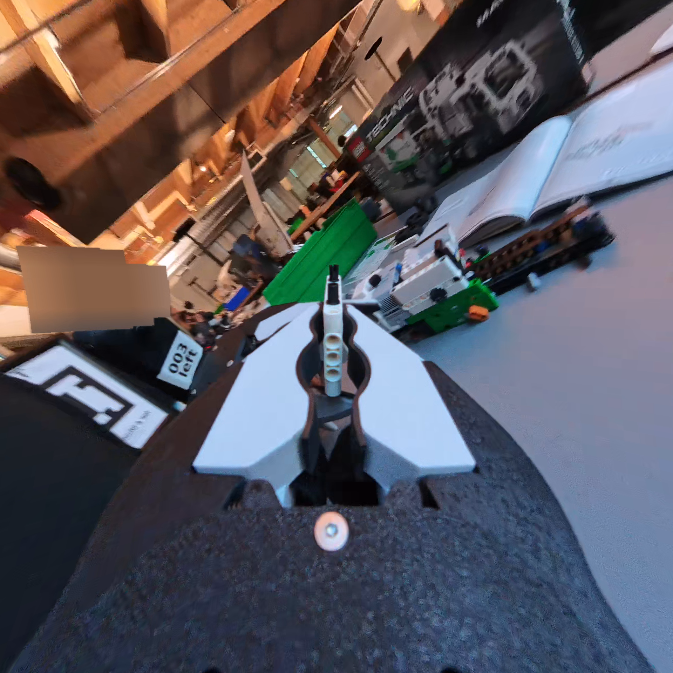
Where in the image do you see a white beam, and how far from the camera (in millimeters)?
(333, 349), 122 millimeters

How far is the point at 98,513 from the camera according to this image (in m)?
0.211

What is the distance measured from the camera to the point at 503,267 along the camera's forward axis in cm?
23.7

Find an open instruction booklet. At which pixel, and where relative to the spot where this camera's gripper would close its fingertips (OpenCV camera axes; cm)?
[546,175], offset (22.1, -15.4, 14.4)

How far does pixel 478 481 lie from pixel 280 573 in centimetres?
4.3

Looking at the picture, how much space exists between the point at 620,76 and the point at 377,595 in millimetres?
567

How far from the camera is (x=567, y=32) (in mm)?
341

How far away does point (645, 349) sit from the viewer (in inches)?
5.55

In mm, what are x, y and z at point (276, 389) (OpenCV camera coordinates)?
(-18, 16, 84)

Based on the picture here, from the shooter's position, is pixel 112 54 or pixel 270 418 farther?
pixel 112 54

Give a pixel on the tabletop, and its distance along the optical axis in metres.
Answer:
(568,382), 0.157 metres

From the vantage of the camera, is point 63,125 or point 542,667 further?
point 63,125

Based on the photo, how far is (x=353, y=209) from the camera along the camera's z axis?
0.641 meters

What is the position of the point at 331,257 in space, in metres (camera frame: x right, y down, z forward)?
(-0.011, -0.178, 0.635)

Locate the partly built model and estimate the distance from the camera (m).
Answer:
(433, 295), 0.226 m

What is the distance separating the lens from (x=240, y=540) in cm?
4.8

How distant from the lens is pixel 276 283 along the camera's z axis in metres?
0.787

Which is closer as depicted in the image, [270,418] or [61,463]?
[270,418]

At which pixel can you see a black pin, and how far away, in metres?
(332, 287), 0.129 metres

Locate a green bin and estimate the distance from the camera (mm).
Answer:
[320, 251], 619 mm

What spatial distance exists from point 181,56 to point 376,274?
16.319 feet

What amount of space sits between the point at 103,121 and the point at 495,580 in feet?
15.953

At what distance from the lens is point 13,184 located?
2.766 metres
